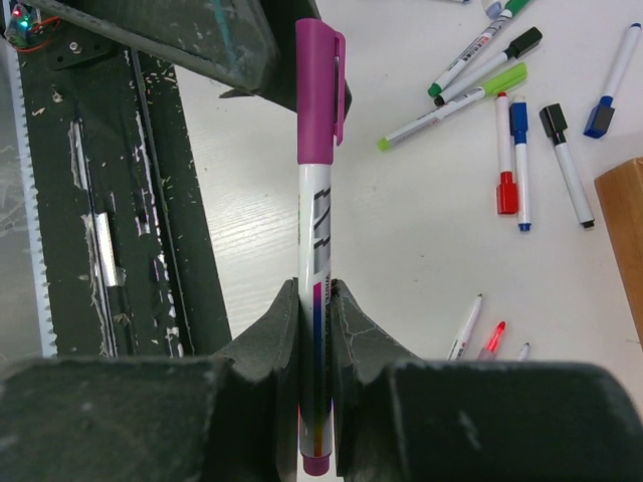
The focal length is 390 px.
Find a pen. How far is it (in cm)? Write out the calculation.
Location: (514, 75)
Endpoints: (378, 145), (526, 70)
Size in pixels = sqrt((526 - 378)^2 + (145 - 70)^2) = 166 px
True size: about 13.8 cm
Distance = focal length * true size / size in pixels = 390 * 13.8 / 166 = 32.4 cm
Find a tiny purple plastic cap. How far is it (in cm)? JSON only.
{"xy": [315, 466], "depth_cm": 11.9}
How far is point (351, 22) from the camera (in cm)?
36.2
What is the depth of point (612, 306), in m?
0.297
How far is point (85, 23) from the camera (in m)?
0.113
